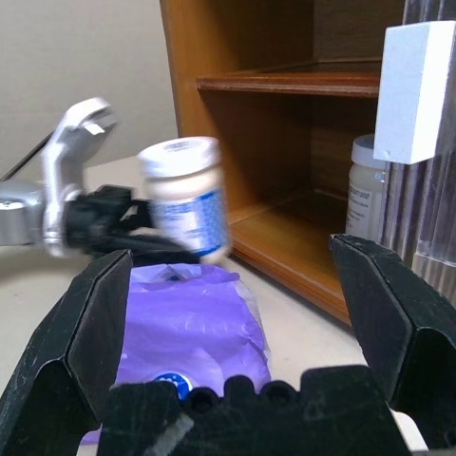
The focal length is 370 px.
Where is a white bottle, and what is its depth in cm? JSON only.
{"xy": [181, 170], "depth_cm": 25.7}
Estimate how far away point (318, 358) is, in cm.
23.0
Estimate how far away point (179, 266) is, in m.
0.235
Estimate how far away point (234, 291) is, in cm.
20.3
